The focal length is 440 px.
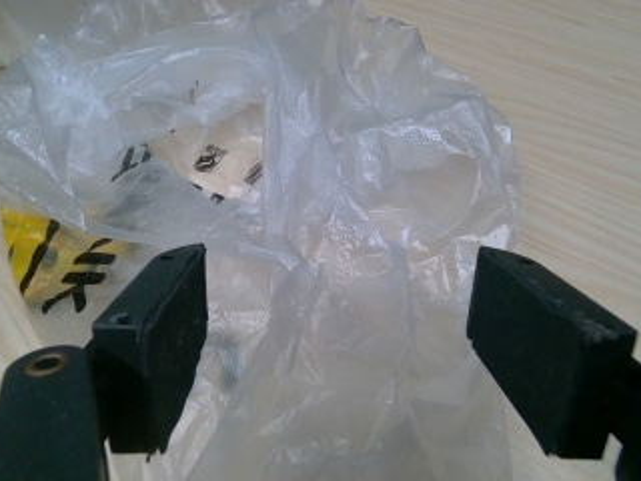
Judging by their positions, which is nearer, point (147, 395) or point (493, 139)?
point (147, 395)

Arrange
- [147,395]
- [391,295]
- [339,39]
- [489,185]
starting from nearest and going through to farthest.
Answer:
[147,395] → [391,295] → [489,185] → [339,39]

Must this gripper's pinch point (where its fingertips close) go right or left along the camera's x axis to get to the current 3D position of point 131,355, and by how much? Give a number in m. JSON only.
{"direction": "left", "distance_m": 0.031}

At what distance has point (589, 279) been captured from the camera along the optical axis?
20.3 centimetres

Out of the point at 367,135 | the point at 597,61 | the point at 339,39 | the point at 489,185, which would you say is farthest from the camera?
the point at 597,61

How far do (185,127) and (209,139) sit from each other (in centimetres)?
1.9

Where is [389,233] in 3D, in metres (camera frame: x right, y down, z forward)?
(0.029, -0.003, 0.185)

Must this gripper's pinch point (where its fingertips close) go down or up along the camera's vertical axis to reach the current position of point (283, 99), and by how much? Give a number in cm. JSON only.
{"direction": "up", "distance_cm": 7.1}

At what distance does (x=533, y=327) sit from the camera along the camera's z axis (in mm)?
77

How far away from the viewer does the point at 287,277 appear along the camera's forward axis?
0.505 feet

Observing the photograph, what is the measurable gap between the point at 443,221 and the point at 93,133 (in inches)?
6.96

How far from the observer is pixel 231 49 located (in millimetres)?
229

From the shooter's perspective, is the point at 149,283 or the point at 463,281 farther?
the point at 463,281

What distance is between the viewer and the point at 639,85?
0.949ft

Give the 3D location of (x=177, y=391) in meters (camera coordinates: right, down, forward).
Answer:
(-0.027, 0.028, 0.079)

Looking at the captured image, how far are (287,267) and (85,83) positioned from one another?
171mm

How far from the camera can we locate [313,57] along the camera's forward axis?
8.39 inches

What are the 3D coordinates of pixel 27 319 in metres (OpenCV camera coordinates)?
(-0.138, 0.037, 0.195)

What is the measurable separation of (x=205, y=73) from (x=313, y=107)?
71 mm

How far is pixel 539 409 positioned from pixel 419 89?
159 mm

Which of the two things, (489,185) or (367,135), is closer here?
(489,185)

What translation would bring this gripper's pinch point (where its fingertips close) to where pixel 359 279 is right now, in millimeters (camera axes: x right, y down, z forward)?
(11, 8, 45)

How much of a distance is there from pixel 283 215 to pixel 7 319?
143 millimetres

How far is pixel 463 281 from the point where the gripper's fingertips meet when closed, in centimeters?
8.0

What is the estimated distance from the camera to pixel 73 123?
0.210 m

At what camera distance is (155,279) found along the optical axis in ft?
0.263

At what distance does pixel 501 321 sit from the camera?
0.280ft
